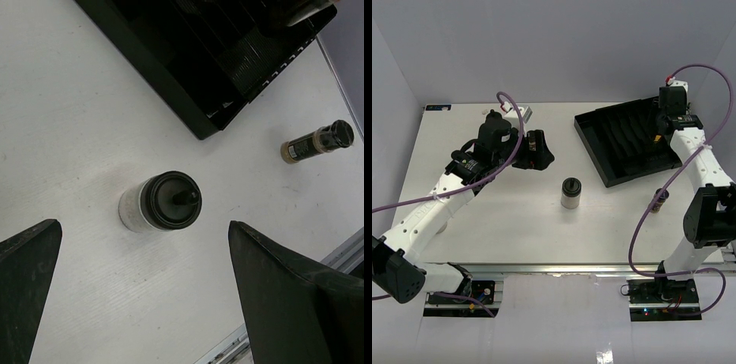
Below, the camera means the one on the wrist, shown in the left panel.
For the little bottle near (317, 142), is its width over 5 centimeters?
no
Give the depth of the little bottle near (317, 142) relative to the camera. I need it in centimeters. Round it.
46 centimeters
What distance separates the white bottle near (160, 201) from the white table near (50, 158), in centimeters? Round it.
16 centimeters
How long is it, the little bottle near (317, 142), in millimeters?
111 millimeters
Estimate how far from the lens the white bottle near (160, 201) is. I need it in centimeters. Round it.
31 centimeters
